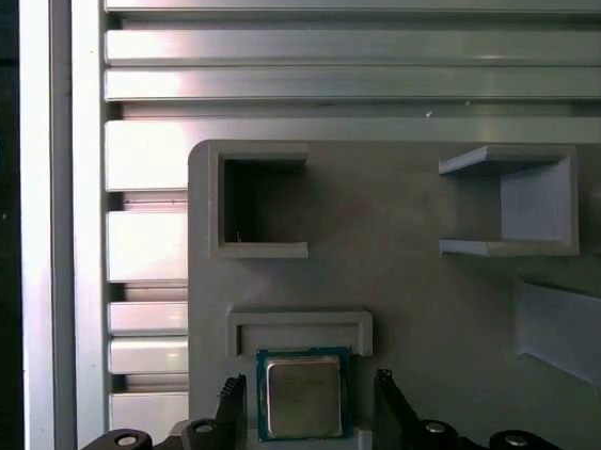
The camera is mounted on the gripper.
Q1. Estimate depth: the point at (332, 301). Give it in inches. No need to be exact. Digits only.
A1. 7

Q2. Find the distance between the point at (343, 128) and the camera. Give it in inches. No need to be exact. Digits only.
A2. 7

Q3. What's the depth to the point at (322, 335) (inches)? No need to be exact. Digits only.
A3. 7

